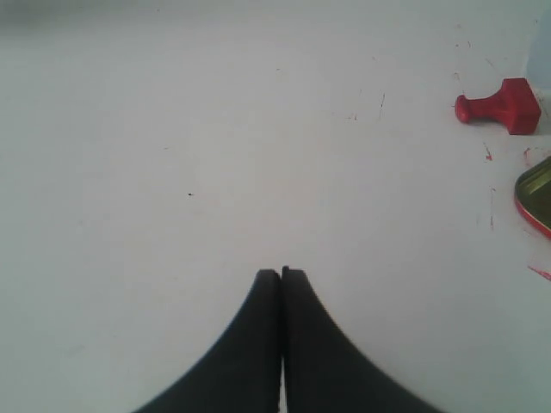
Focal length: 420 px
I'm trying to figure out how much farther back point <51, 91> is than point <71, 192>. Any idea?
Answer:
7.6 cm
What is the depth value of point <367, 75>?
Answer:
37.1 cm
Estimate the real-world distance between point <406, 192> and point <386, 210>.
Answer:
2.2 cm
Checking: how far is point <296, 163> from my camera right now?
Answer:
30.0 cm
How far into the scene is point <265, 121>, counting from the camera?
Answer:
33.2 cm
